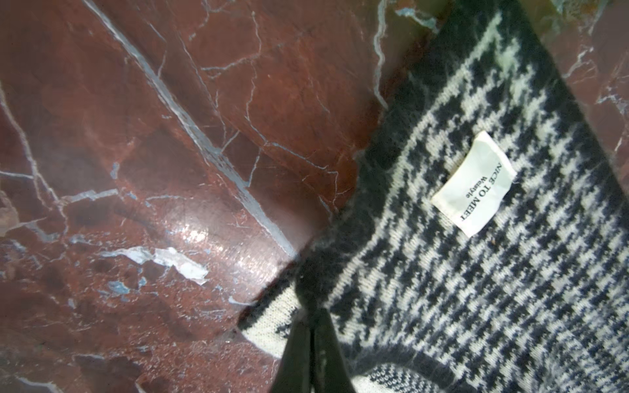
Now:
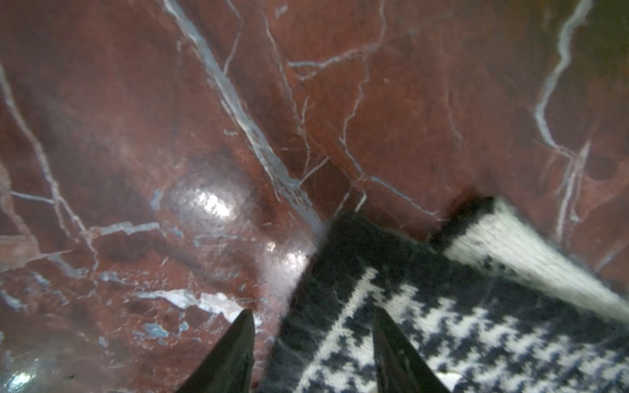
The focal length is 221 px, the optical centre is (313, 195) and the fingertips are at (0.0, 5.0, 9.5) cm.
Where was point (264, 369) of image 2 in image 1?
[217, 319]
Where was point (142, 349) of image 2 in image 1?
[107, 308]
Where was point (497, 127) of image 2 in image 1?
[351, 103]
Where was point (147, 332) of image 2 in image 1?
[111, 290]
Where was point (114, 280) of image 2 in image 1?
[81, 242]
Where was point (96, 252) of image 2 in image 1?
[67, 218]
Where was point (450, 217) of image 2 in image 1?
[338, 169]
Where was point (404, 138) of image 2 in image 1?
[289, 113]
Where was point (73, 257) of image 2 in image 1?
[47, 224]
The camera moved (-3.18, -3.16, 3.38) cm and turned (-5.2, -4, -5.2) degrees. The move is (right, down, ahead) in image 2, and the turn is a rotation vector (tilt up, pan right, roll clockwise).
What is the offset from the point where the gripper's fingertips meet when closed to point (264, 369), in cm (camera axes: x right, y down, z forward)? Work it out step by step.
In image 1: (217, 319)
Lens distortion: small
Without the rotation = (217, 319) rotated by (5.2, 4, 5.2) degrees = (229, 283)
Disparity in y = 283 − 369 = -86 px
Pixels from centre = 283 − 195 = 88 px
Depth = (focal length × move down − pixels from centre × move ahead) ÷ disparity = (221 × (-3.16) − 88 × 3.38) ÷ (-86) = (-698.36 − 297.44) ÷ (-86) = -995.8 ÷ (-86) = 11.6 cm
Right of the camera ≈ -2.6 cm
Down from the camera ≈ 8.6 cm
From the fingertips = (right, down, depth) − fingertips = (-2.6, 8.6, 11.6) − (0.0, 5.0, 9.5) = (-2.6, 3.6, 2.1) cm
Between the fingers? no
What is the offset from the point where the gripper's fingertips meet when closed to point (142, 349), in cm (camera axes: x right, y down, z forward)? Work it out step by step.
In image 1: (107, 308)
Lens distortion: small
Without the rotation = (107, 308) rotated by (5.2, 4, 5.2) degrees = (133, 262)
Disparity in y = 262 − 349 = -87 px
Pixels from centre = 262 − 195 = 67 px
Depth = (focal length × move down − pixels from centre × move ahead) ÷ disparity = (221 × (-3.16) − 67 × 3.38) ÷ (-87) = (-698.36 − 226.46) ÷ (-87) = -924.82 ÷ (-87) = 10.6 cm
Right of the camera ≈ -8.3 cm
Down from the camera ≈ 6.9 cm
From the fingertips = (right, down, depth) − fingertips = (-8.3, 6.9, 10.6) − (0.0, 5.0, 9.5) = (-8.3, 1.9, 1.1) cm
Between the fingers? no
